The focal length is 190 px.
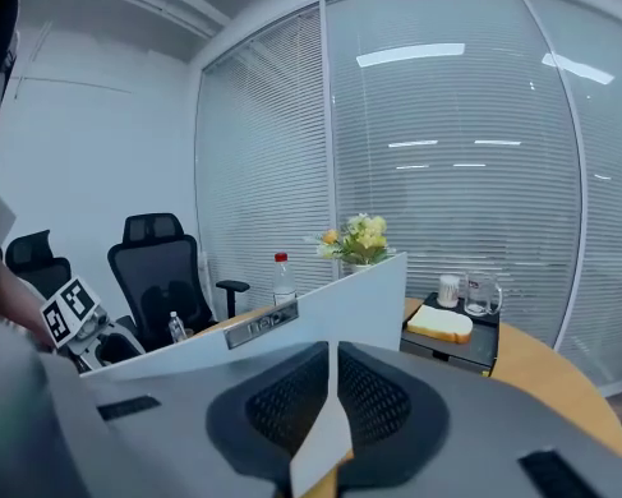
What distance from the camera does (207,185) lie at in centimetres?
124.3

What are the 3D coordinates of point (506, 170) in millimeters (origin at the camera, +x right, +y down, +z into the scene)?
(683, -289, 451)

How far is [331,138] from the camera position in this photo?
2.535 ft

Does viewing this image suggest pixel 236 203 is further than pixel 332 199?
Yes

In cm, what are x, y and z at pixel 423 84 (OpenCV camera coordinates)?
(41.8, -65.4, 53.9)

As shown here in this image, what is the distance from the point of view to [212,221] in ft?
4.153

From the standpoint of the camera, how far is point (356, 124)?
0.712 meters

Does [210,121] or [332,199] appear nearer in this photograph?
[332,199]

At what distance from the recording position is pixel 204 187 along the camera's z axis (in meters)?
1.259

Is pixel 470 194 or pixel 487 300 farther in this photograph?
pixel 470 194

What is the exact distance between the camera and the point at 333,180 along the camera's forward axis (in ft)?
2.631

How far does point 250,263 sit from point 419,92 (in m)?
1.193

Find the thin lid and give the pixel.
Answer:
[309,310]

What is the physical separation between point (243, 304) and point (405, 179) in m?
1.191

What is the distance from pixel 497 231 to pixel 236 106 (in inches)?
59.02

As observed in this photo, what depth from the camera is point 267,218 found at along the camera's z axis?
1023 mm

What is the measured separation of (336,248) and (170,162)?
4.763 ft

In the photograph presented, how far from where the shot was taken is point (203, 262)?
1361 millimetres
